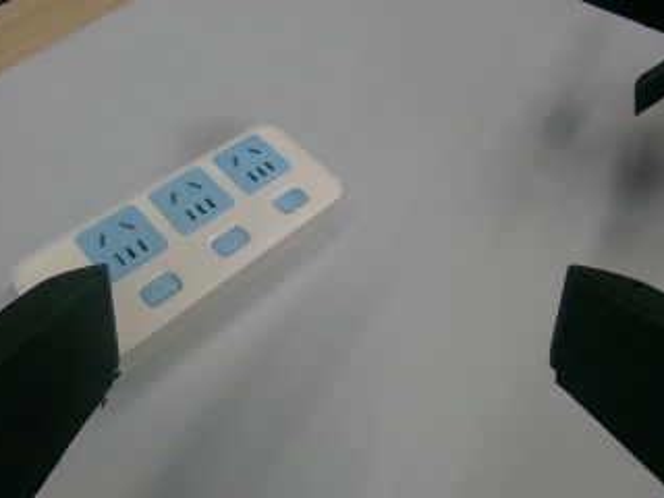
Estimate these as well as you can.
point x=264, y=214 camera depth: 237 millimeters.
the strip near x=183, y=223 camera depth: 225 millimeters.
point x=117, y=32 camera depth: 334 millimeters.
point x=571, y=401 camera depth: 248 millimeters.
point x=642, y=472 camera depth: 236 millimeters.
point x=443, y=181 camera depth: 314 millimeters.
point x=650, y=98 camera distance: 305 millimeters.
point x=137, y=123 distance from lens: 291 millimeters.
